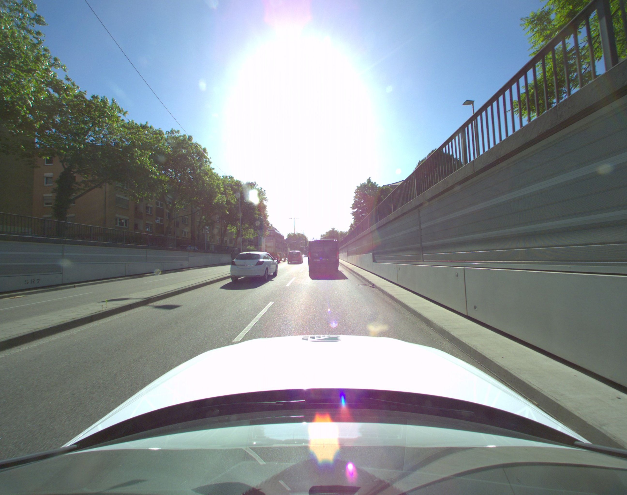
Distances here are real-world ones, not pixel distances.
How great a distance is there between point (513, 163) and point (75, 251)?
19.5m

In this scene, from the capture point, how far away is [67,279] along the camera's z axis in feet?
42.5

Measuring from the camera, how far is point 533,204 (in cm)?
304

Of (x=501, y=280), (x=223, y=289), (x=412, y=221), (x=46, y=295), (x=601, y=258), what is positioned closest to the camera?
(x=601, y=258)

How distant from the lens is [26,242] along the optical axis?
11.2 m

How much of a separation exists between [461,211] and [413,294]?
119 inches

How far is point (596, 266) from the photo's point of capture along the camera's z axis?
2351mm

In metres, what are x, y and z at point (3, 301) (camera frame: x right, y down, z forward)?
(-12.54, 2.17, 9.37)

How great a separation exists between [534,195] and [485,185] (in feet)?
3.03

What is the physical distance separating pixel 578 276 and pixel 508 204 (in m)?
1.32

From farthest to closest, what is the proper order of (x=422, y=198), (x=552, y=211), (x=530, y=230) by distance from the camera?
(x=422, y=198)
(x=530, y=230)
(x=552, y=211)

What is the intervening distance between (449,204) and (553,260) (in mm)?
2401

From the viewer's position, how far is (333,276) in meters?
12.9

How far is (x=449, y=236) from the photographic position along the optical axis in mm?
5038

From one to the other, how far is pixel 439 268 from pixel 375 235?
6455 millimetres

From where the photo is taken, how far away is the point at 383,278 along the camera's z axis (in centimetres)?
1035

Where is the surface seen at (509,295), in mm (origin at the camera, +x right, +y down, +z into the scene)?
(2775, 704, 3404)

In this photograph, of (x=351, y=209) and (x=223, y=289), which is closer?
(x=223, y=289)

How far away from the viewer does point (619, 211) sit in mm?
2165

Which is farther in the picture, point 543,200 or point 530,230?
point 530,230

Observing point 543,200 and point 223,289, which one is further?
point 223,289

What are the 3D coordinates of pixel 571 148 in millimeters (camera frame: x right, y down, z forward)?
(2763, -1049, 2551)

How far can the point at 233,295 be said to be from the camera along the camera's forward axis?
7.86 meters
